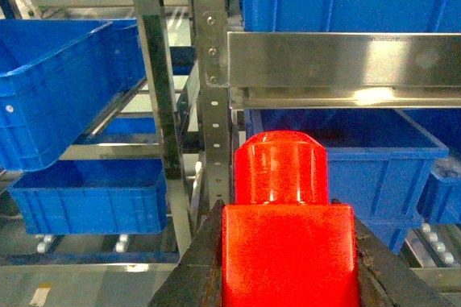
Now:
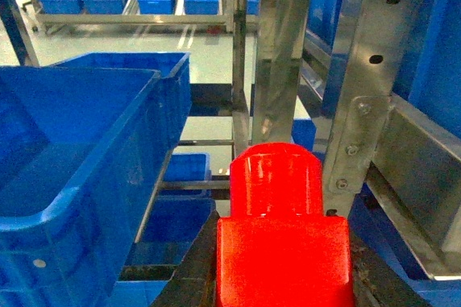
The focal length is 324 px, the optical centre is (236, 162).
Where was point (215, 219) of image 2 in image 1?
on the gripper
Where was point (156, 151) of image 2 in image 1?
[111, 82]
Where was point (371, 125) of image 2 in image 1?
[223, 33]
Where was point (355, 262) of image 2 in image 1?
on the gripper
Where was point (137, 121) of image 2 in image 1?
[87, 49]
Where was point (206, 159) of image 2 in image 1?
hidden
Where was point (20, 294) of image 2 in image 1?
out of view
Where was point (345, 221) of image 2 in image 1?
on the gripper
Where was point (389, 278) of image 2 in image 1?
on the gripper
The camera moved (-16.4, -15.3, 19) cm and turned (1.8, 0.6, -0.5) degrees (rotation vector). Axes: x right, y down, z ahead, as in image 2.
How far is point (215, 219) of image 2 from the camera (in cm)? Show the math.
In image 1: it moves with the camera, so can't triangulate
Estimated depth ≈ 9.1 cm
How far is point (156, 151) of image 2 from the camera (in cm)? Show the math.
In image 1: (111, 82)
Lens distortion: small
Without the rotation = (111, 82) rotated by (-1.8, -0.6, 0.5) degrees = (109, 91)
Shift in y = 91 - 151 = -60 px
Pixels from centre = 91 - 162 = -71 px
Depth = (focal length · move down - pixels from centre · move ahead) / shift = (324 · (-15.3) - (-71) · 19) / (-60) = (-4957.2 - (-1349)) / (-60) = -3608.2 / (-60) = 60.1 cm
